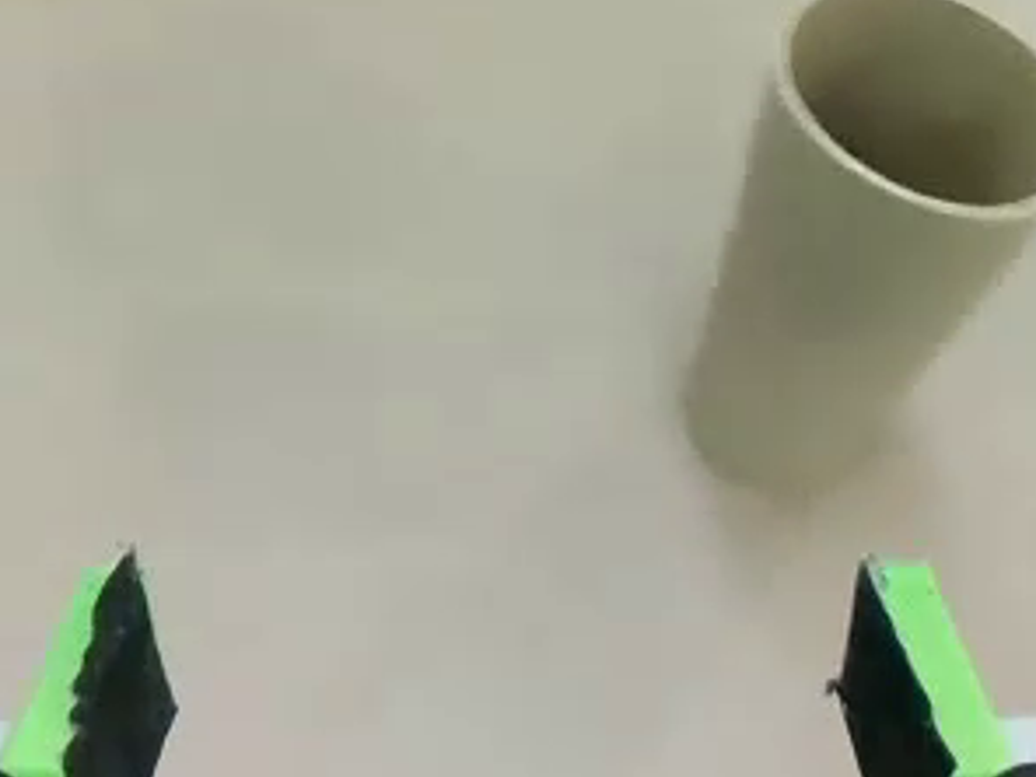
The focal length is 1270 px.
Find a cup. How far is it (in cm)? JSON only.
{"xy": [880, 239], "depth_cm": 30.1}
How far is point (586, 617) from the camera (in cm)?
37.8
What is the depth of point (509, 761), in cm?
34.6
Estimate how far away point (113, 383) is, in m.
0.41
